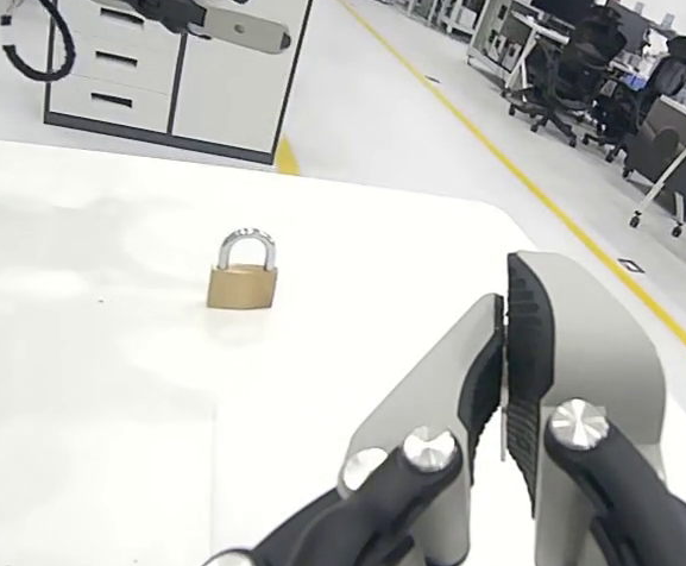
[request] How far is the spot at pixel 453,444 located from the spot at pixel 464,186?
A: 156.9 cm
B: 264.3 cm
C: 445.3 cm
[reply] B
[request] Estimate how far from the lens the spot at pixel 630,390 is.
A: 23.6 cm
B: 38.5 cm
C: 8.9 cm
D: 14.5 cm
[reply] C
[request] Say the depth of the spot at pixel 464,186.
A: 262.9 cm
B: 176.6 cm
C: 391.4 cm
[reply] A
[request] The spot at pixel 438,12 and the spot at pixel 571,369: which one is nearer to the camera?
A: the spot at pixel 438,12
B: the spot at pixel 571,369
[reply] B
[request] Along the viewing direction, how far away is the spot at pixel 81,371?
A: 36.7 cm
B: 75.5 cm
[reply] A
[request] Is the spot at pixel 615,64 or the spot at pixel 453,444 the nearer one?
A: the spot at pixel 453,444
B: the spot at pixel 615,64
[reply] A
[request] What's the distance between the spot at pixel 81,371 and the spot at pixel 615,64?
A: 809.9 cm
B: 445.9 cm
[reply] B
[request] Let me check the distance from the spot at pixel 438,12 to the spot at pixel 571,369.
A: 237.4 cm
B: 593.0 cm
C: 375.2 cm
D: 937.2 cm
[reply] B
